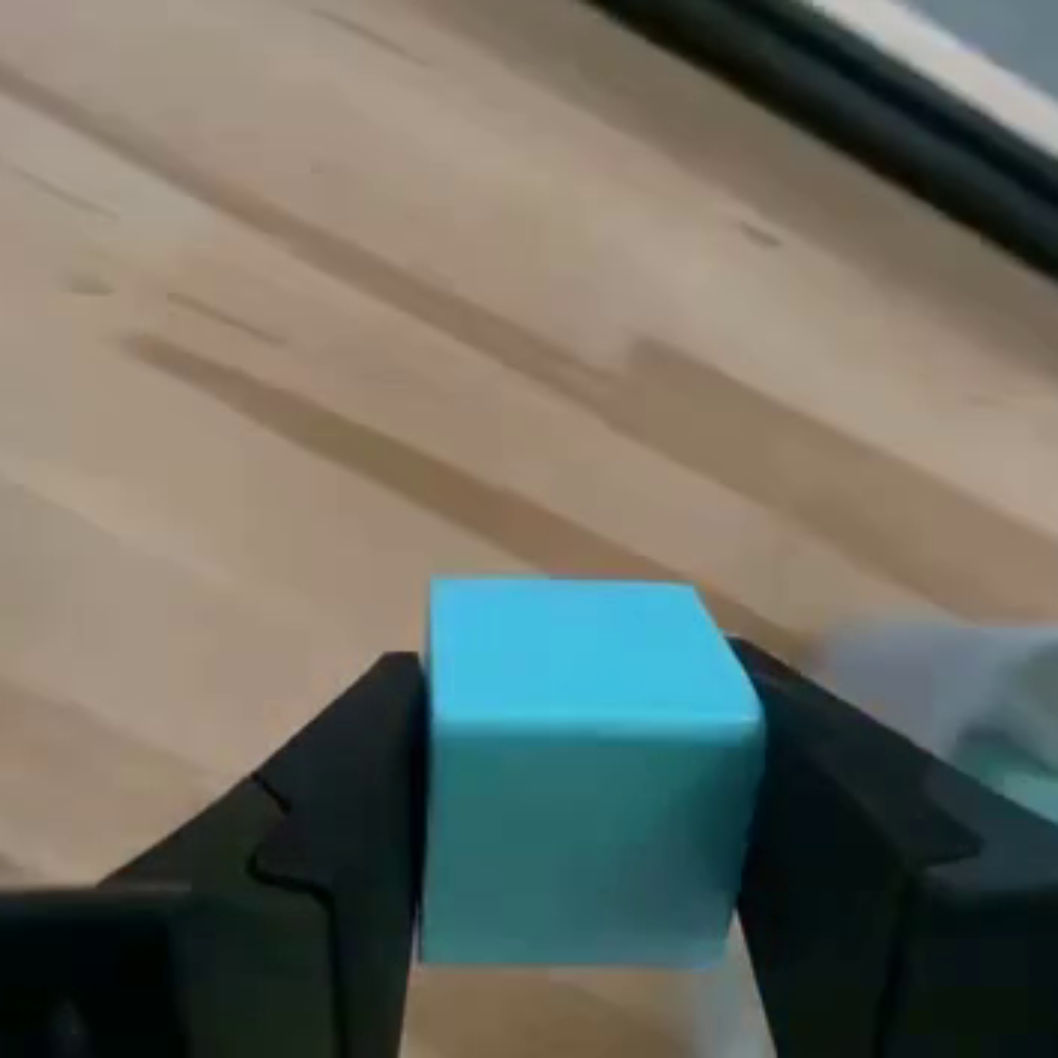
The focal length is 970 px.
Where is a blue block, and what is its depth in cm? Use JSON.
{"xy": [596, 754], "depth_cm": 8.5}
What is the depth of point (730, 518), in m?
0.274
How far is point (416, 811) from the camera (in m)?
0.092
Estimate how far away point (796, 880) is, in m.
0.076
